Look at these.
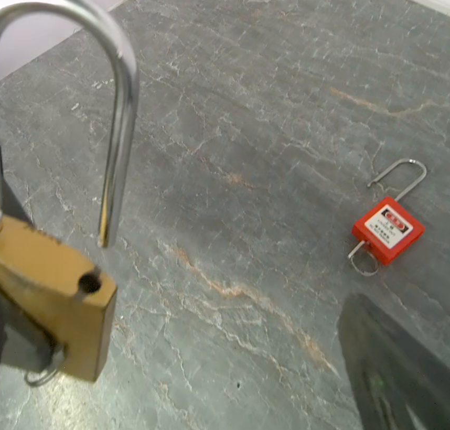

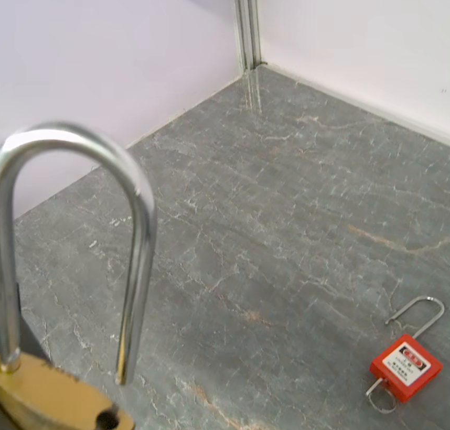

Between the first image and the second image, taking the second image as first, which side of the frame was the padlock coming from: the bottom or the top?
The bottom.
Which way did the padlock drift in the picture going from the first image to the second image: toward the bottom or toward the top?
Toward the bottom.
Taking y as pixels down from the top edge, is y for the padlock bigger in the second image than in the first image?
Yes.
